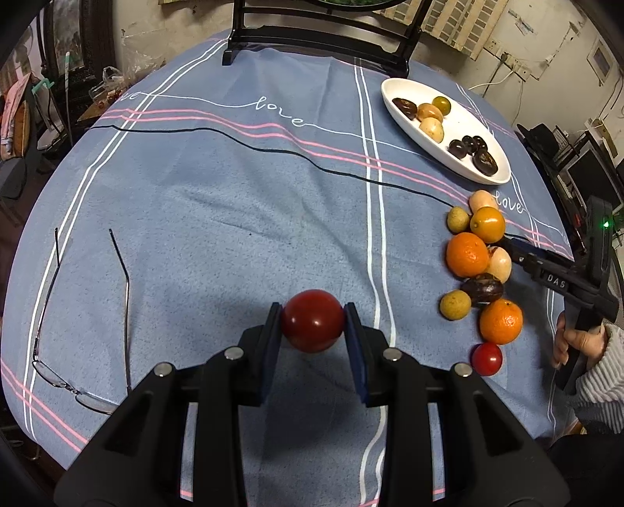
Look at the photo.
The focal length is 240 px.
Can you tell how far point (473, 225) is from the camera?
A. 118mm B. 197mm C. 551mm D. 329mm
B
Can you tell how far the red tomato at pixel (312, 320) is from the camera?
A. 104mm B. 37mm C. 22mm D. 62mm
A
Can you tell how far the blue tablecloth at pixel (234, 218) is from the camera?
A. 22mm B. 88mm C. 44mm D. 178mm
D
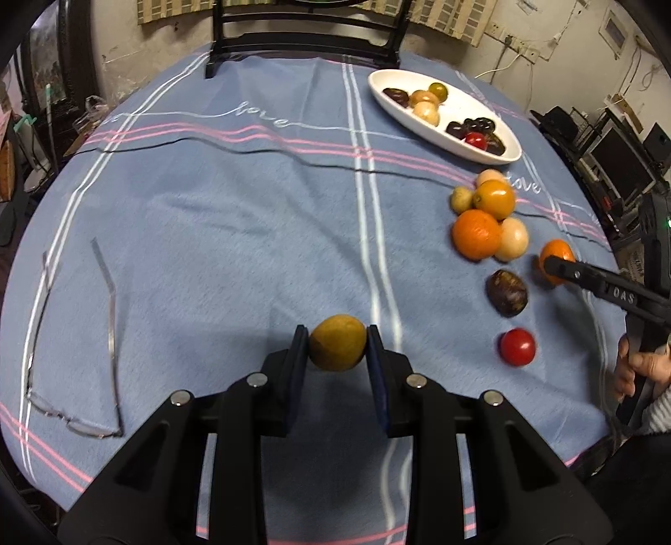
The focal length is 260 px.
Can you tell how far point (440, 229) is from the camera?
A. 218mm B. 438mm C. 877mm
A
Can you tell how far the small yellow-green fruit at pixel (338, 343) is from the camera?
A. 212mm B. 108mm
B
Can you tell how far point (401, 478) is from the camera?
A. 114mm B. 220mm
A
